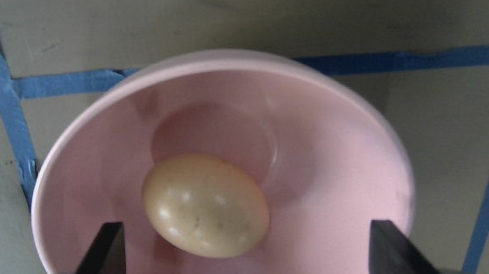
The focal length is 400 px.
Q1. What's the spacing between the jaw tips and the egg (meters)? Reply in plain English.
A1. My estimate: 0.019 m.

